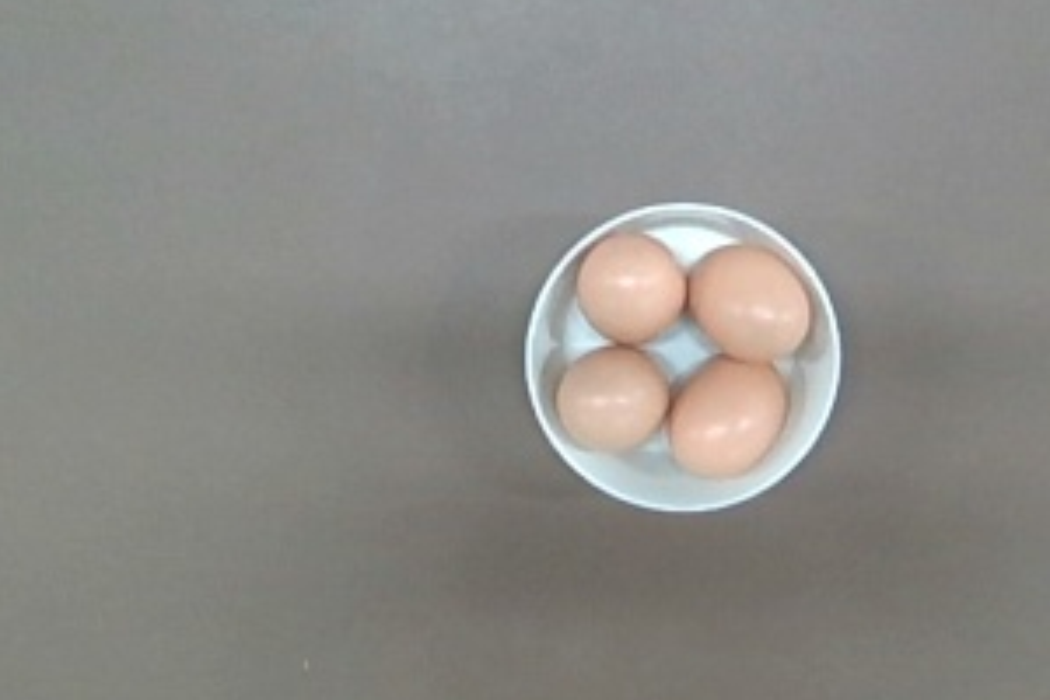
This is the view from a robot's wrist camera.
- Is the arm more likely to bump nearby things while moving the bowl at (645, 474) than while moving the brown egg at (729, 411)?
- Yes.
- If the bowl at (645, 474) and the brown egg at (729, 411) were moved into a crowded drawer, which would need the larger clear patch, the bowl at (645, 474) or the brown egg at (729, 411)?
- The bowl.
